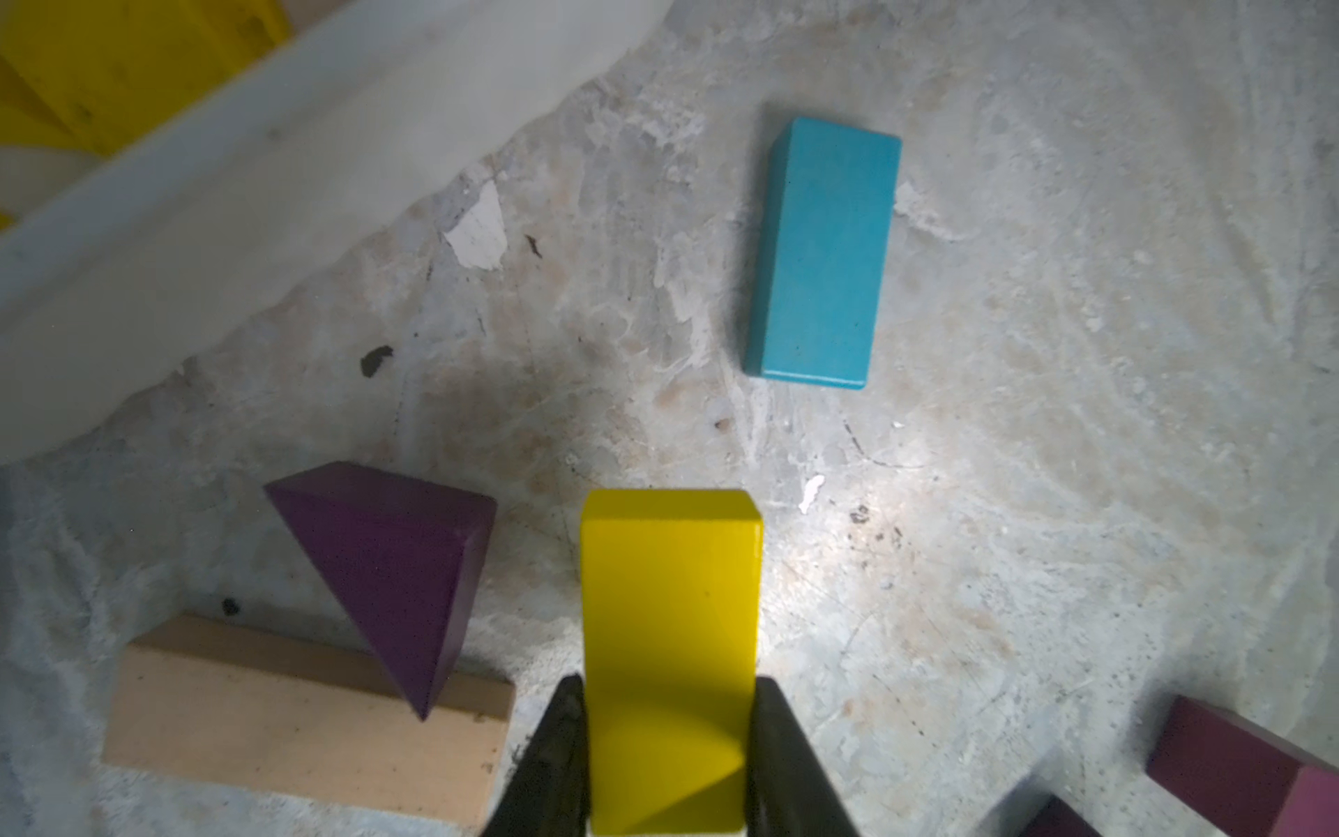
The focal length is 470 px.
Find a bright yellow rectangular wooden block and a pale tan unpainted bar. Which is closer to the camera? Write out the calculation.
Bright yellow rectangular wooden block: at (670, 579), depth ~ 7.4 cm
Pale tan unpainted bar: at (289, 725), depth ~ 11.5 cm
Depths: 7.4 < 11.5
Answer: bright yellow rectangular wooden block
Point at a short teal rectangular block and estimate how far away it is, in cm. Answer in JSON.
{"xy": [821, 254], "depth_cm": 11.7}
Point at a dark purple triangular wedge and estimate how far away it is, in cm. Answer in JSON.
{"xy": [392, 566], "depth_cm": 9.8}
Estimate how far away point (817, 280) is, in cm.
11.8
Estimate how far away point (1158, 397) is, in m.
0.149
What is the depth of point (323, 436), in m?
0.122
